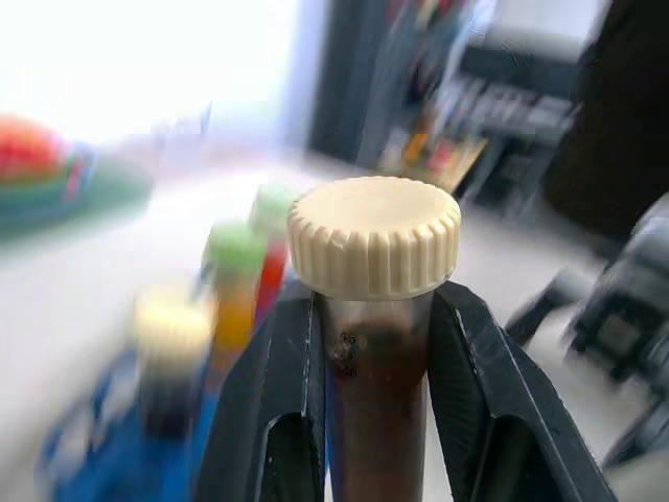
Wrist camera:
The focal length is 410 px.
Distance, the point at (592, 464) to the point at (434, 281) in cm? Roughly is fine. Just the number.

3

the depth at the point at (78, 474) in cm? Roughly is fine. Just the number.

19

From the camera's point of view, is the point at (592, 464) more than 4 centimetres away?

Yes.

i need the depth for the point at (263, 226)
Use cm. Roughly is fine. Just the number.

29

